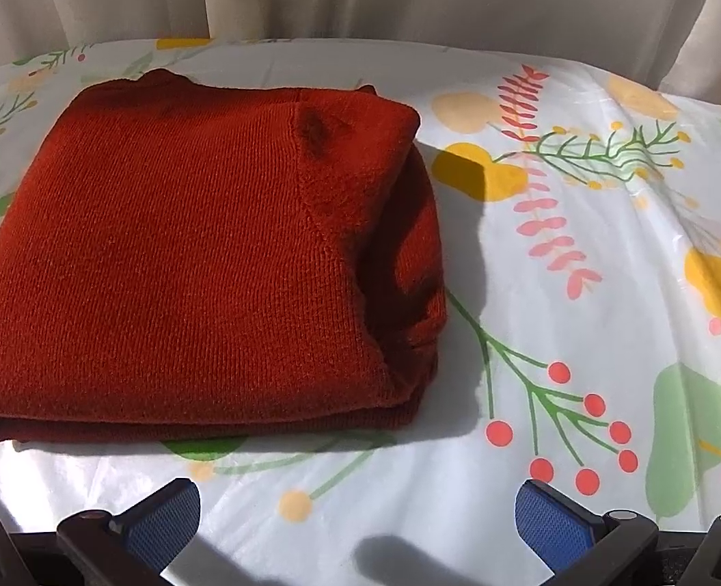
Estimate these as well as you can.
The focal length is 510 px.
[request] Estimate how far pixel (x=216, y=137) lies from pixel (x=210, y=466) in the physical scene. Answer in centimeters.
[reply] About 17.2 cm.
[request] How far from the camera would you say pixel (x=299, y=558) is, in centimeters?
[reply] About 17.7 cm.
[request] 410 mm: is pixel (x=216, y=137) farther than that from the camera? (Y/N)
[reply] N.
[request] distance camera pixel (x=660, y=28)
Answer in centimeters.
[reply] About 40.8 cm.
